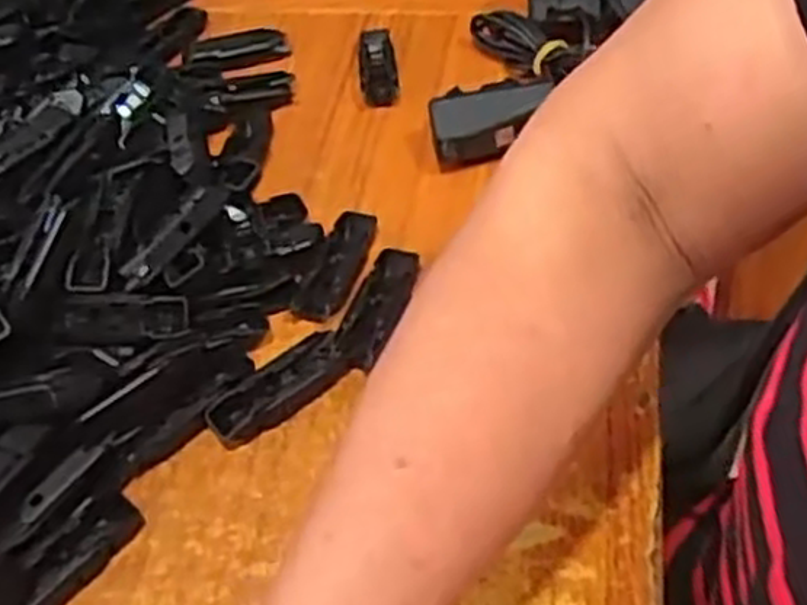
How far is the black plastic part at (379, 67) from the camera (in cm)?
61.4
